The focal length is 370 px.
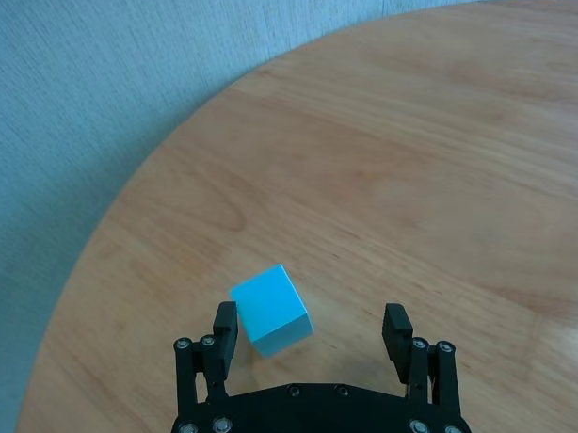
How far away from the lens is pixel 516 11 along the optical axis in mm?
323

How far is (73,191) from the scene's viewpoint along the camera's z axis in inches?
13.49

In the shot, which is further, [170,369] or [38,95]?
[38,95]

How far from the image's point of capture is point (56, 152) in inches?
12.18

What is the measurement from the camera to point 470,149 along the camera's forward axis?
9.78 inches

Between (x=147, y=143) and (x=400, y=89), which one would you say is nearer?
(x=400, y=89)

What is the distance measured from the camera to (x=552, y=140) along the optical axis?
0.24 m

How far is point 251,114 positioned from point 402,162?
0.13 m

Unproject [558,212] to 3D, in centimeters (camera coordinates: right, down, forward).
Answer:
(15.7, -0.2, 21.3)

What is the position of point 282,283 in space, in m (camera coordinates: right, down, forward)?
(-0.003, 0.033, 0.181)

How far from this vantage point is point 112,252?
0.24 meters

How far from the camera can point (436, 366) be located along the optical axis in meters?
0.13

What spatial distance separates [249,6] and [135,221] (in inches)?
7.67

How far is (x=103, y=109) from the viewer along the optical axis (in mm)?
303

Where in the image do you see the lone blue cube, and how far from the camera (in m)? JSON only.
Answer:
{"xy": [270, 309], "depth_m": 0.175}

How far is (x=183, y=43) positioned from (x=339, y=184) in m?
0.17

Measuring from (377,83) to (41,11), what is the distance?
24.2 cm

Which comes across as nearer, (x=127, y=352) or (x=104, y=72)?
(x=127, y=352)
